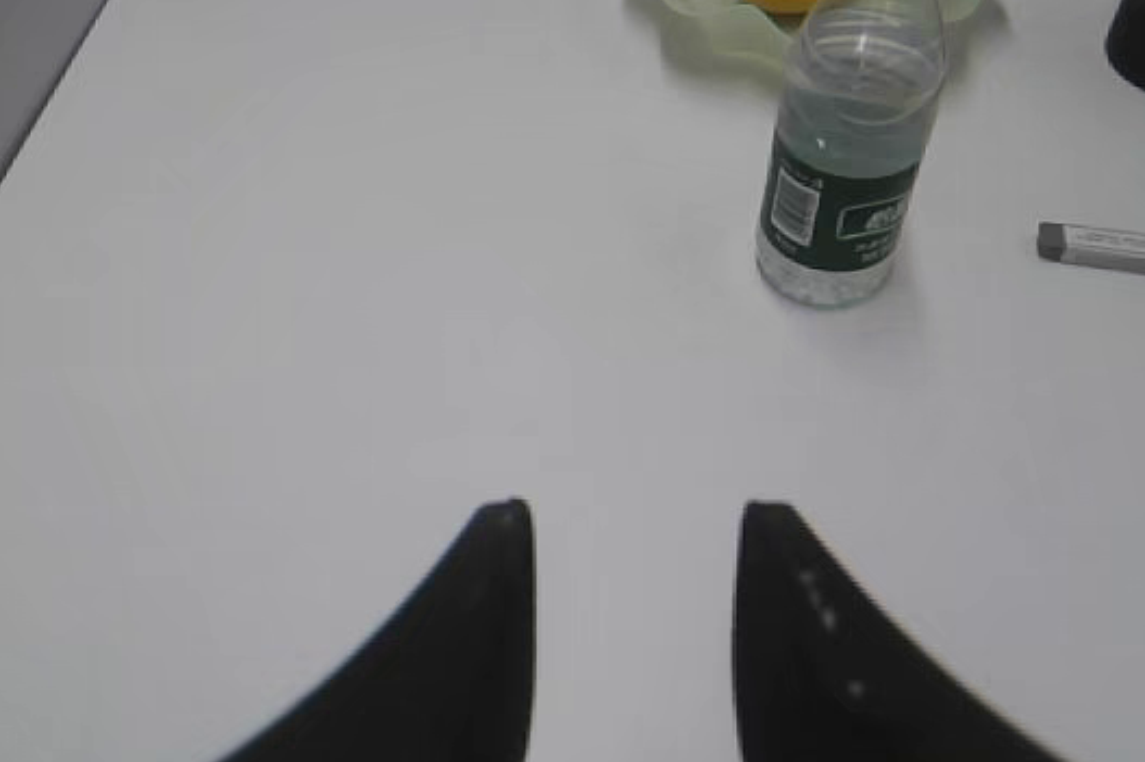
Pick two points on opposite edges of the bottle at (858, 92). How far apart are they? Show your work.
Physical size ≈ 5.5 cm
Opposite edges: (787, 77), (936, 110)
Apparent size = √((936 − 787)² + (110 − 77)²) = 153 px
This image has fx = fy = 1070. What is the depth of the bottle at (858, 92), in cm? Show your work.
Depth = focal length × physical size / apparent size = 1070 × 5.5 / 153 = 38.5 cm
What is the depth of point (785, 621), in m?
0.09
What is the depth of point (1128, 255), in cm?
46.5
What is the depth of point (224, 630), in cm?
36.0
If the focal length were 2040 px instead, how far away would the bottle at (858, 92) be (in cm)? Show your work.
Depth = focal length × physical size / apparent size = 2040 × 5.5 / 153 = 73.3 cm
